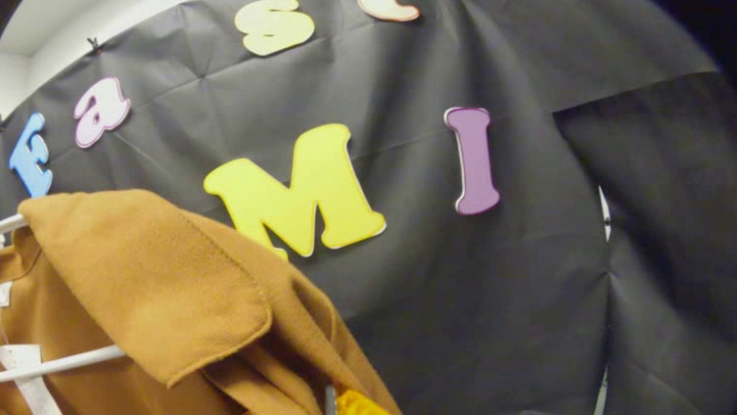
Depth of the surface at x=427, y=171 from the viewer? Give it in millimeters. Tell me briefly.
Approximately 708 millimeters.
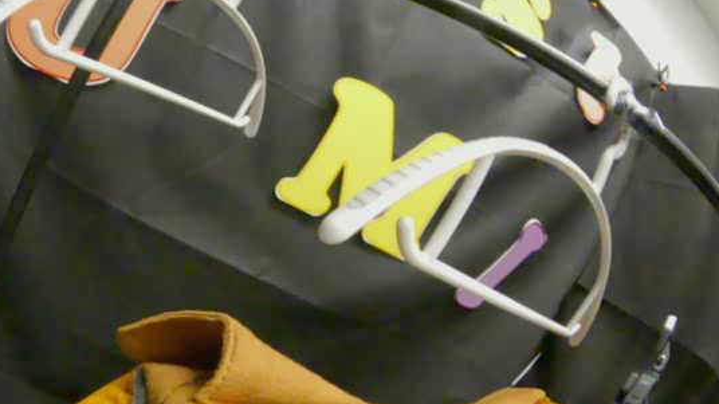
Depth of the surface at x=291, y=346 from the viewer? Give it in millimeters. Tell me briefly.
Approximately 869 millimeters.
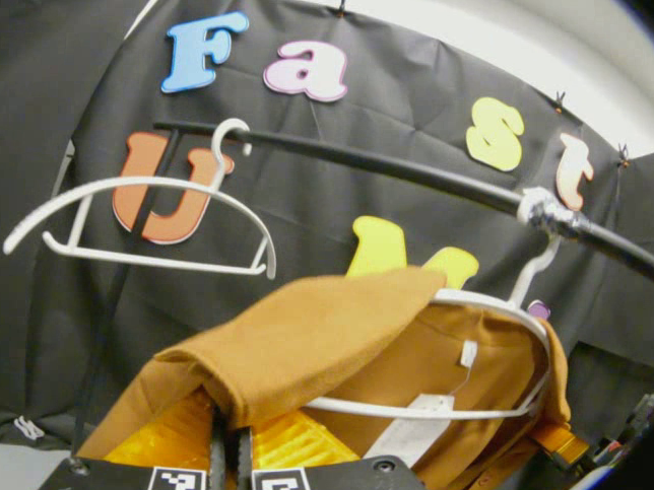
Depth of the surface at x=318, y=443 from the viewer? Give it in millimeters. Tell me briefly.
Approximately 87 millimeters.
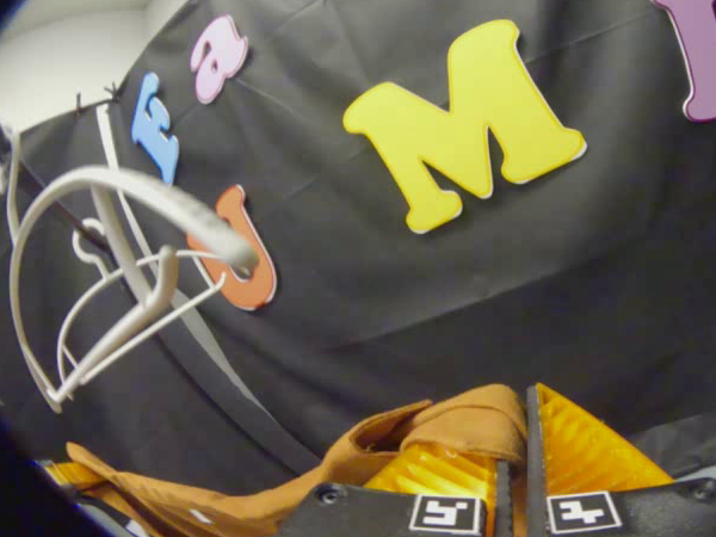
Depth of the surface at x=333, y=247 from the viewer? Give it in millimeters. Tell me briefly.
Approximately 770 millimeters.
